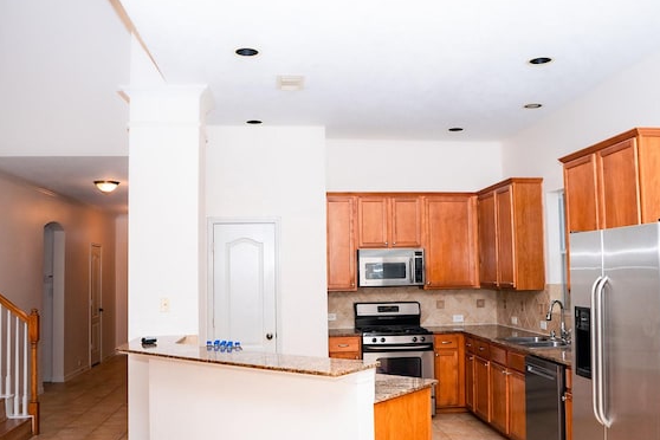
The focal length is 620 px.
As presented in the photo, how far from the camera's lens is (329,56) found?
13.7ft

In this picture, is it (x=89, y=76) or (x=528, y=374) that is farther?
(x=89, y=76)

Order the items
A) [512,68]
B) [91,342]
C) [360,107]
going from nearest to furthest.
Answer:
[512,68] < [360,107] < [91,342]

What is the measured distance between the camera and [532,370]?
4752 millimetres

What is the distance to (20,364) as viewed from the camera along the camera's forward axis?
24.7 ft

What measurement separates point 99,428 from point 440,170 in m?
4.52

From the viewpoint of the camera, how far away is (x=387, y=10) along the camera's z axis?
346 cm

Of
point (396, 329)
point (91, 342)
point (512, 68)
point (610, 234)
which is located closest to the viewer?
point (610, 234)

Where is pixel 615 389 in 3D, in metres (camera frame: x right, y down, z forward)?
(1.56, 0.93, 3.36)

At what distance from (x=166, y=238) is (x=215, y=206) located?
159cm

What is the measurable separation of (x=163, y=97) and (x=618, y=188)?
325cm

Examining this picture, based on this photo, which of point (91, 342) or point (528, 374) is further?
point (91, 342)

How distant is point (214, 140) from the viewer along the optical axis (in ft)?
20.3

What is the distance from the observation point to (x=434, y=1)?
3.36 metres

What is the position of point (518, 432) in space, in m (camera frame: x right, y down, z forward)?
(1.57, 1.77, 5.12)

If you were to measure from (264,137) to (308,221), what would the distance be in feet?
3.08

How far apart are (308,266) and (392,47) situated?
9.04 feet

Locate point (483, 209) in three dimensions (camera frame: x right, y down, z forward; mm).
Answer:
(1648, -108, 6673)

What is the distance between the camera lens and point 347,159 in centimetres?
694

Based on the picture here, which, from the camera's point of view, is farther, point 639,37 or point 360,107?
point 360,107

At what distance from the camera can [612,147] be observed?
4001 millimetres

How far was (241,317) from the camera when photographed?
611cm

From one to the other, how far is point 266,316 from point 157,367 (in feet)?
7.30
